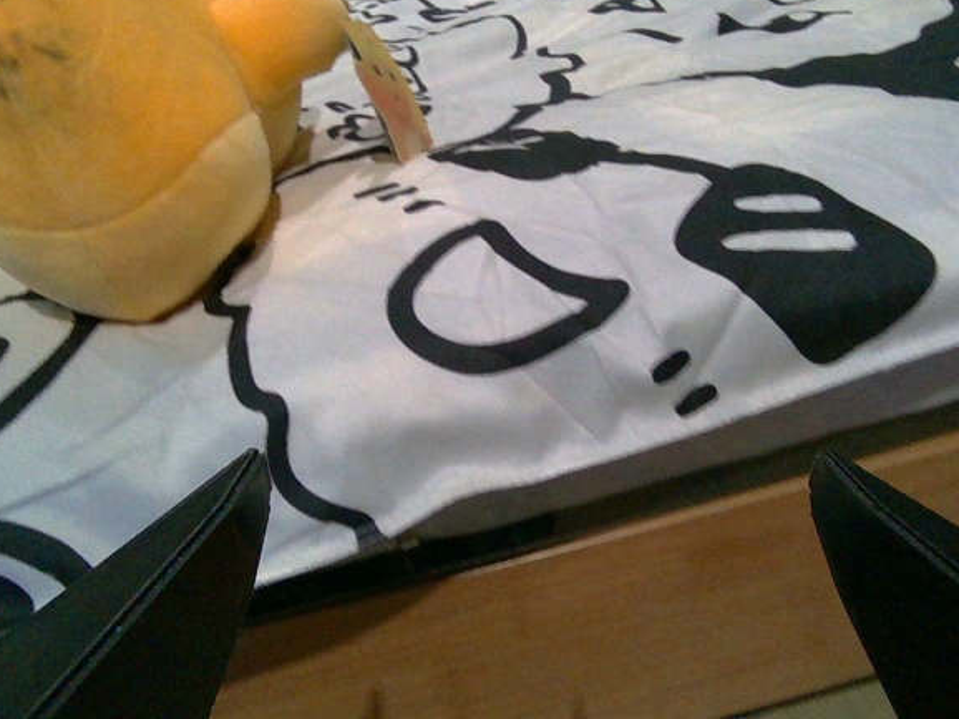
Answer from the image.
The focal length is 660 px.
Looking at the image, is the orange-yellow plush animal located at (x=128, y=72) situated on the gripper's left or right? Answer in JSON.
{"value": "left"}
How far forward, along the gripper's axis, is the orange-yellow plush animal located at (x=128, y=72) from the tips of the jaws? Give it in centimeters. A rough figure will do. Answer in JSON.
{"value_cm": 13}
